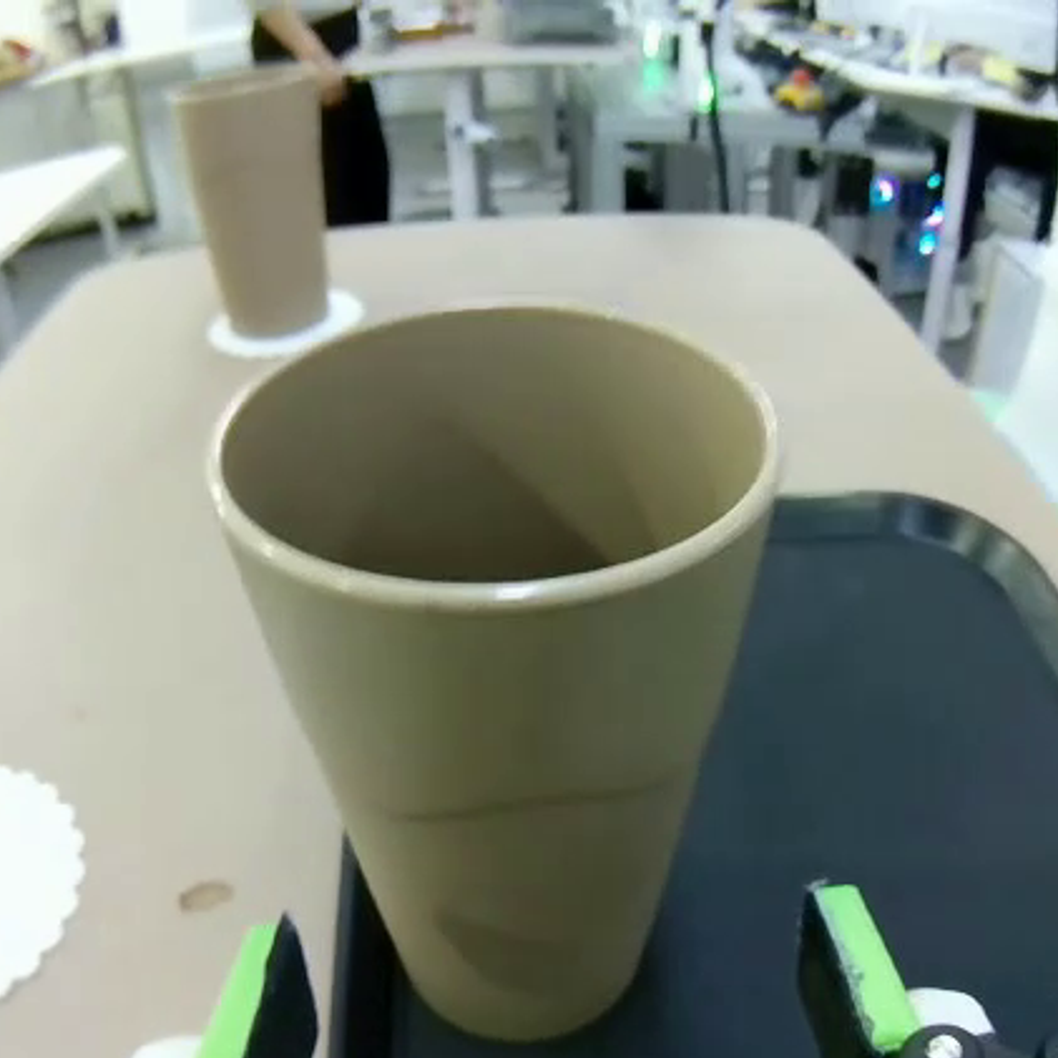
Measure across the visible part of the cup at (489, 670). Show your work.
Real size ≈ 7.1 cm
Opposite edges: (312, 743), (757, 561)
Size in pixels = sqrt((757 - 312)^2 + (743 - 561)^2) = 481 px
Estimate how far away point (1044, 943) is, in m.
0.221
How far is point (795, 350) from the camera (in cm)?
49.3
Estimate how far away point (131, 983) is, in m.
0.230
